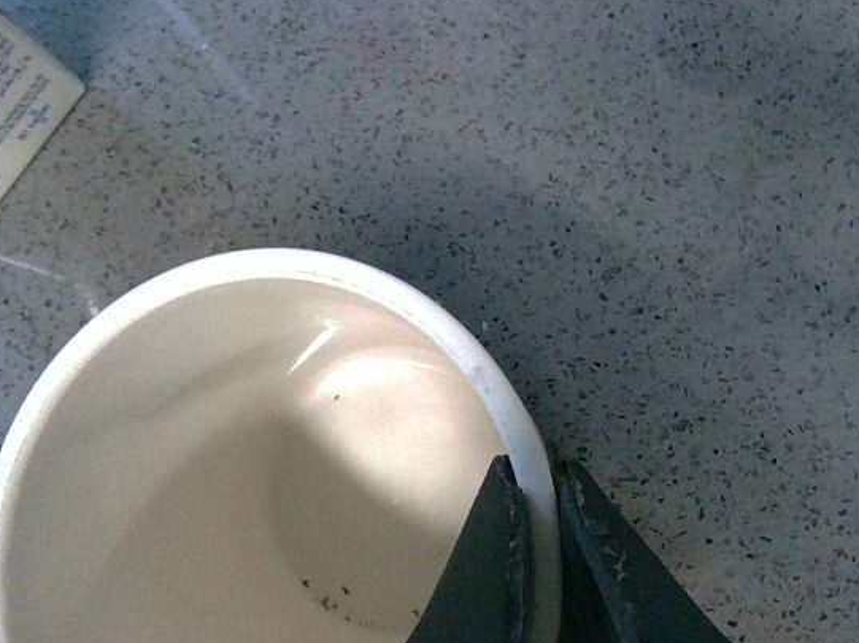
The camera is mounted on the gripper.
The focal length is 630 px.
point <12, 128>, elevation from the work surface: 22 mm
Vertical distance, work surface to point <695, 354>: 0 mm
